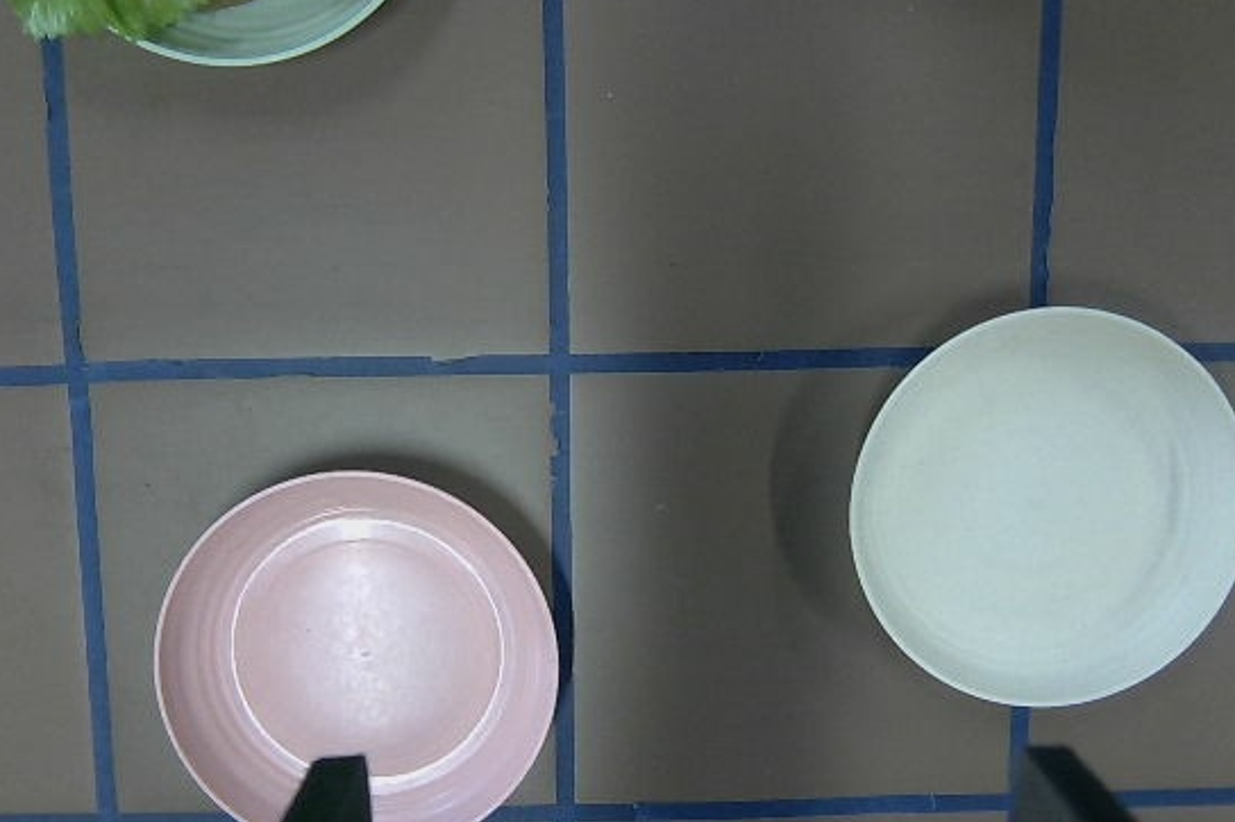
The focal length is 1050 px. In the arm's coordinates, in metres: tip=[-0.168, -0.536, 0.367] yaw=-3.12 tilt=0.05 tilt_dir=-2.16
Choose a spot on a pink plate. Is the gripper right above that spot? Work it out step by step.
Pink plate: at (353, 614)
Spot straight below the gripper: (614, 453)
Error right in the image: about -0.138 m
Error up in the image: about -0.082 m
Image right, in the arm's axes = (cos(yaw), sin(yaw)) = (cos(-3.12), sin(-3.12)) = (-1.000, -0.022)
Image up, in the arm's axes = (-sin(yaw), cos(yaw)) = (0.022, -1.000)
Move = error right * image right + error up * image up = -0.138 * (-1.000, -0.022) + (-0.082) * (0.022, -1.000) = (0.136, 0.085) m
New position = tip + move = (-0.168, -0.536) + (0.136, 0.085) = (-0.032, -0.451) m
Distance to move = sqrt(0.136^2 + 0.085^2) = 0.160 m
Lined up (within 0.02 m)? 0.160 >= 0.02, so no
